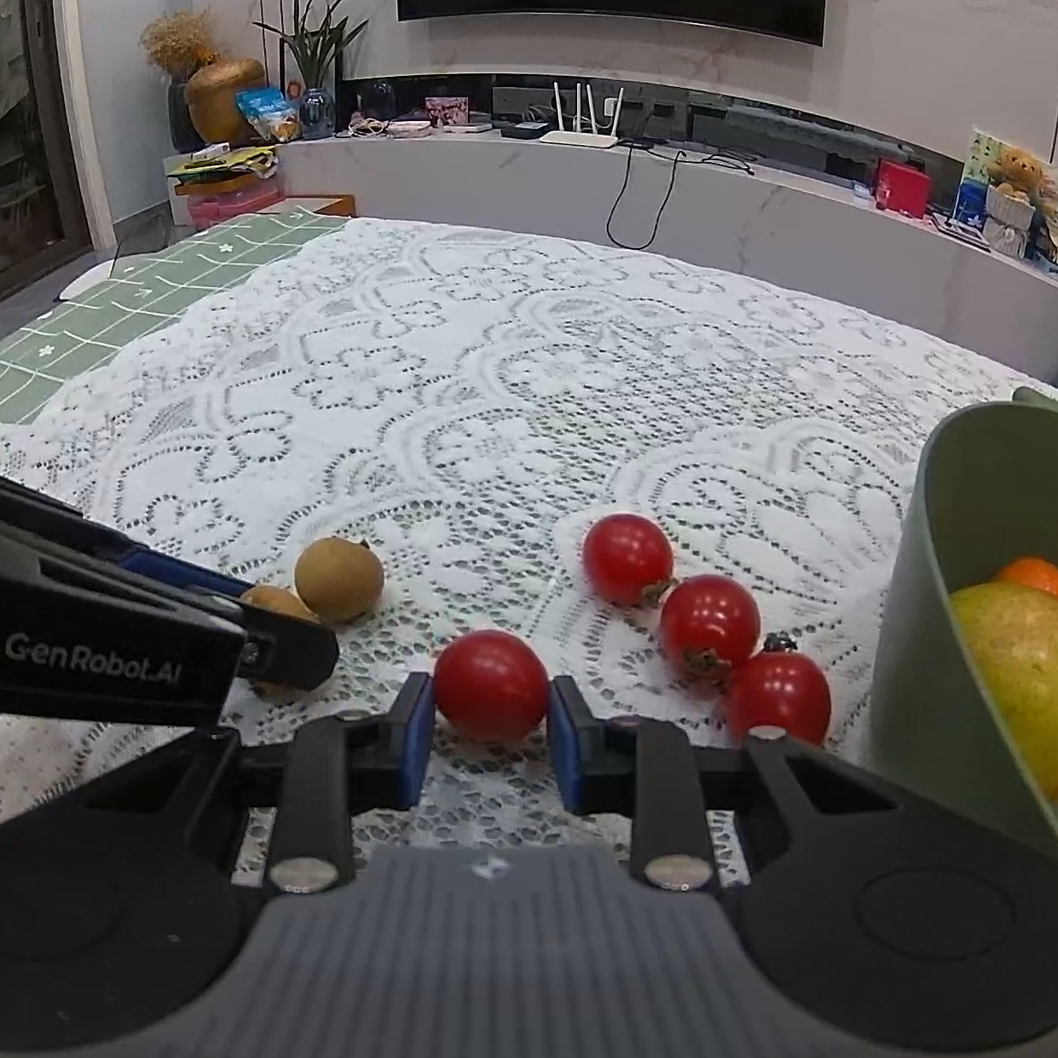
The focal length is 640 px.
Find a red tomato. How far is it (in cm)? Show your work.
Pixel: (490, 679)
Opposite edges: (491, 630), (491, 742)
Size in the image = 742 - 630 = 112 px
Physical size: about 2.5 cm
Distance = focal length * physical size / size in the image = 640 * 2.5 / 112 = 14.3 cm
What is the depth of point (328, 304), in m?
0.390
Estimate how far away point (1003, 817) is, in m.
0.074
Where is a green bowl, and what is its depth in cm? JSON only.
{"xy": [1011, 482], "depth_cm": 15.9}
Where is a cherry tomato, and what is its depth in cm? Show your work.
Pixel: (627, 555)
Opposite edges: (582, 557), (673, 560)
Size in the image = sqrt((673 - 582)^2 + (560 - 557)^2) = 91 px
Physical size: about 2.9 cm
Distance = focal length * physical size / size in the image = 640 * 2.9 / 91 = 20.4 cm
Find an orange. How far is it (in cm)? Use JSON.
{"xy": [1030, 570], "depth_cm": 15.5}
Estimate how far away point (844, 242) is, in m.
1.270
